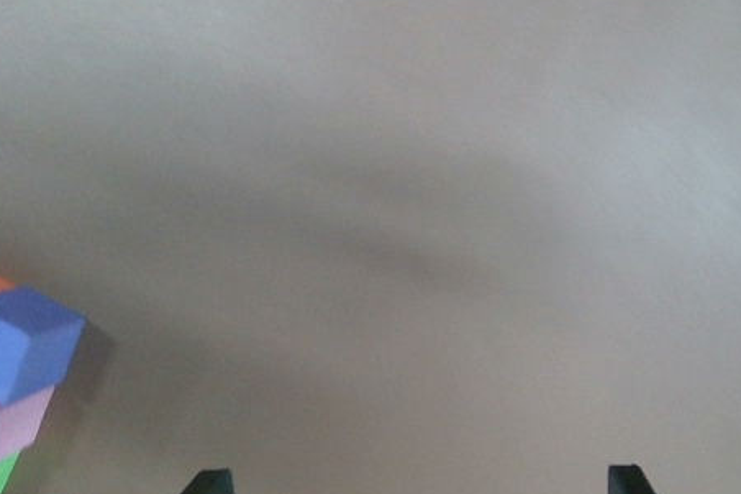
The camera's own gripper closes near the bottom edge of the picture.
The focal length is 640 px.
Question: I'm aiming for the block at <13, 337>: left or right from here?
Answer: The answer is left.

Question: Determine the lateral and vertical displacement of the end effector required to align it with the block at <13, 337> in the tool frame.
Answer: It's 12.4 inches to the left and 1.6 inches down in the gripper's frame.

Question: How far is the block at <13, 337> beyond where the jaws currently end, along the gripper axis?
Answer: Approximately 11.6 inches.

